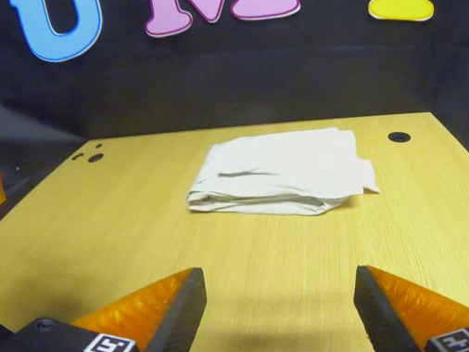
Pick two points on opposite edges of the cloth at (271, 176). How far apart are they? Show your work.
Physical size ≈ 34.5 cm
Opposite edges: (193, 184), (372, 166)
Size in the image = √((372 - 193)² + (184 - 166)²) = 180 px
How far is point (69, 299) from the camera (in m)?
0.321
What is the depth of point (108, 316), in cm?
8.7
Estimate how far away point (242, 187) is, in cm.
51.2
